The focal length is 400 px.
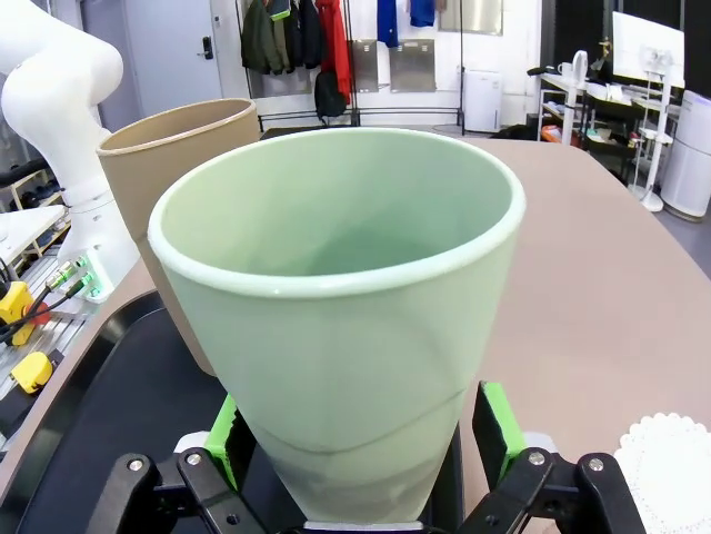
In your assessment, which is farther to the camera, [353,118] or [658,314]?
[353,118]

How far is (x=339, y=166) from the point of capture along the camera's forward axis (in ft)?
0.383

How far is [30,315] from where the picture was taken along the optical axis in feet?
1.514

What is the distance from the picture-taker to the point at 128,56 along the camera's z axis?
336.4 cm

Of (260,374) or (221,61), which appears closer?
(260,374)

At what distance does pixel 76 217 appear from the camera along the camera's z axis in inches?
19.08

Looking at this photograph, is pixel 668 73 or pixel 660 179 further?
pixel 660 179

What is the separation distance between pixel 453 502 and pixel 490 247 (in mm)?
152

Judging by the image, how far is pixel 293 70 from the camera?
10.746 feet

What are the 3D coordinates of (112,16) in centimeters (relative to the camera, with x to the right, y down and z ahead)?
(-269.4, -290.6, 308.8)

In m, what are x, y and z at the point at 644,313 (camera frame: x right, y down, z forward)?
(0.232, 0.025, 0.268)

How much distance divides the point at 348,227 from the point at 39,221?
0.964 meters

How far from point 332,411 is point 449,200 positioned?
65 millimetres

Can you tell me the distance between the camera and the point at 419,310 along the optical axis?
0.060m

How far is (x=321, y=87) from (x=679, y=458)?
3630mm

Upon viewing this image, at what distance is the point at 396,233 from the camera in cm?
12.3

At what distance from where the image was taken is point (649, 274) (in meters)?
0.307

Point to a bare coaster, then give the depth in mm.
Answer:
(669, 468), 164 mm
